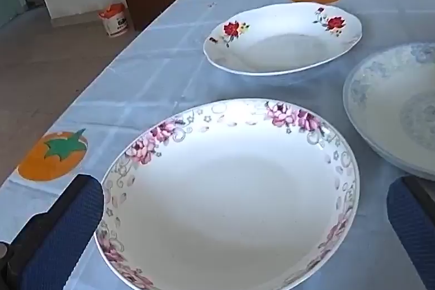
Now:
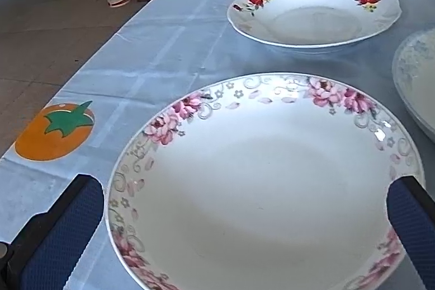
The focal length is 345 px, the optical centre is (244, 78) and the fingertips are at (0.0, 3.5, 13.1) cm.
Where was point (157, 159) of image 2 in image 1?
[137, 176]
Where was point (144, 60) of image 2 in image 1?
[132, 90]
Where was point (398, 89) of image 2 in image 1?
[347, 109]
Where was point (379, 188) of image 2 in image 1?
[325, 196]
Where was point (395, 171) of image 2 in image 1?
[339, 180]
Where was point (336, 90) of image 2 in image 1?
[290, 112]
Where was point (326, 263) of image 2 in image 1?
[276, 261]
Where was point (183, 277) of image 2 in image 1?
[155, 273]
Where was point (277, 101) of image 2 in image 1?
[241, 123]
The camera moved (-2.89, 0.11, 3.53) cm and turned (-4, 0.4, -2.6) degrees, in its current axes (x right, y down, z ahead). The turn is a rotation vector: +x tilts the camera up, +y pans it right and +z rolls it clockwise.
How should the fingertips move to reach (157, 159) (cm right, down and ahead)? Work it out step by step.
In image 1: (137, 176)
Lens distortion: too large to triangulate
Estimated depth ≈ 21.5 cm
Right of the camera ≈ -5.7 cm
Down from the camera ≈ 5.2 cm
From the fingertips = (right, down, depth) - fingertips = (-5.7, 5.2, 21.5) - (0.0, 3.5, 13.1) = (-5.7, 1.7, 8.4) cm
Between the fingers? no
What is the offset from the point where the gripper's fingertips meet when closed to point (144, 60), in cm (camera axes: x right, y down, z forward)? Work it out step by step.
In image 1: (132, 90)
Lens distortion: too large to triangulate
Estimated depth ≈ 35.8 cm
Right of the camera ≈ -10.7 cm
Down from the camera ≈ -2.0 cm
From the fingertips = (right, down, depth) - fingertips = (-10.7, -2.0, 35.8) - (0.0, 3.5, 13.1) = (-10.7, -5.5, 22.7) cm
Between the fingers? no
